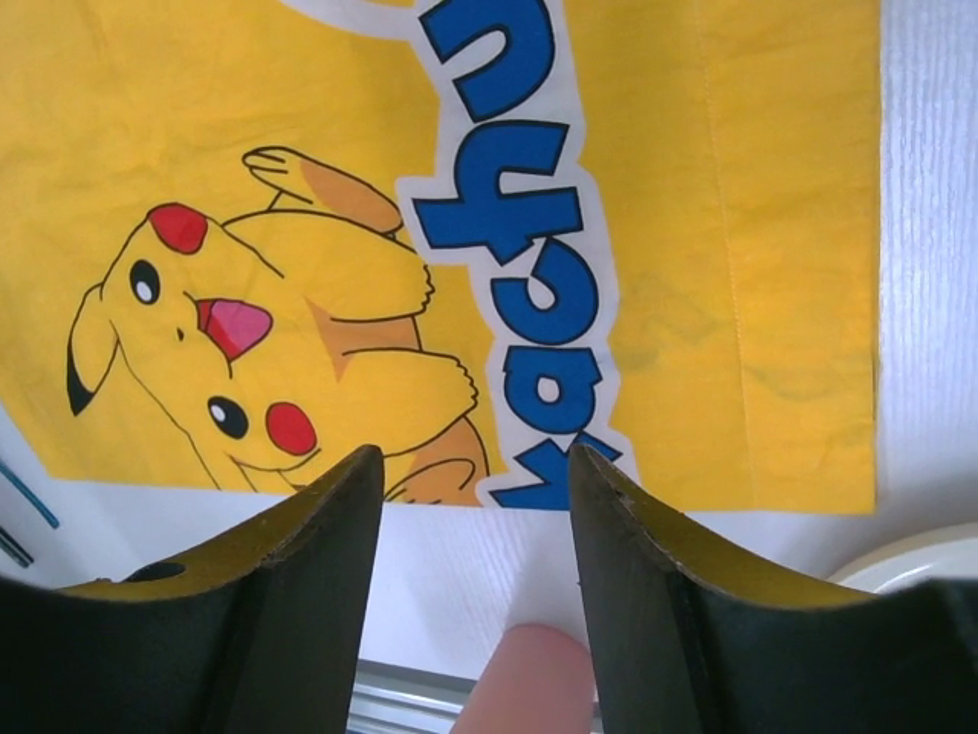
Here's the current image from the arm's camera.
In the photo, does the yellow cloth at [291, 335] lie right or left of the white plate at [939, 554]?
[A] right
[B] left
[B] left
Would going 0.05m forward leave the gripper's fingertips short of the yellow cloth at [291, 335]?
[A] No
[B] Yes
[B] Yes
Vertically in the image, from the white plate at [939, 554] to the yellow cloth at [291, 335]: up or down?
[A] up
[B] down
[A] up
